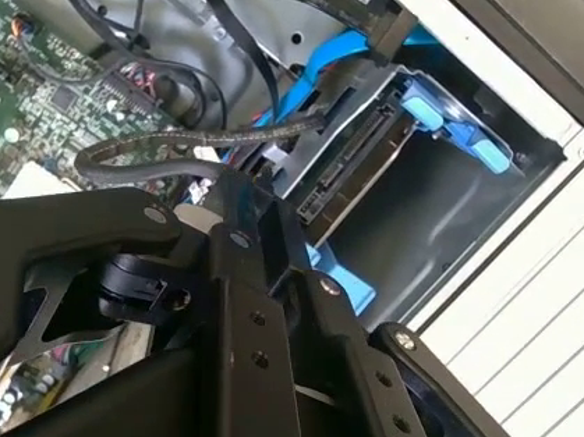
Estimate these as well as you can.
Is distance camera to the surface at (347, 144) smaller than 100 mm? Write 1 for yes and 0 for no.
0
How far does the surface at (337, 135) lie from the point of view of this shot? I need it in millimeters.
217
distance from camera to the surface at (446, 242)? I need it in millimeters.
243
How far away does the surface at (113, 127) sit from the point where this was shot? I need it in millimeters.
325
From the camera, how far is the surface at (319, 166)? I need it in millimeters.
219
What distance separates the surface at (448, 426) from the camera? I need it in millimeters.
107
